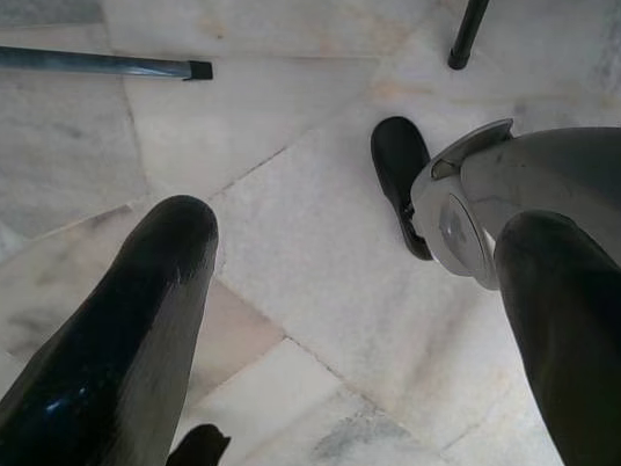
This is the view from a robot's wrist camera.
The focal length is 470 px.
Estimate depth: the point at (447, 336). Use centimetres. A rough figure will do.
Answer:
About 59cm.
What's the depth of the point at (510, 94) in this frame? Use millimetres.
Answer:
About 533mm.
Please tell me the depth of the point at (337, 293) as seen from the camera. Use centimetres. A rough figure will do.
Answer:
About 59cm.
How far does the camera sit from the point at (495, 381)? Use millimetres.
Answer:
About 599mm.
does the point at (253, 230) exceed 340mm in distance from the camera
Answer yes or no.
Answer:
Yes.
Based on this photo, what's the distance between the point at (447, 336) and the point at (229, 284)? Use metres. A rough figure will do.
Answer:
About 0.28m.
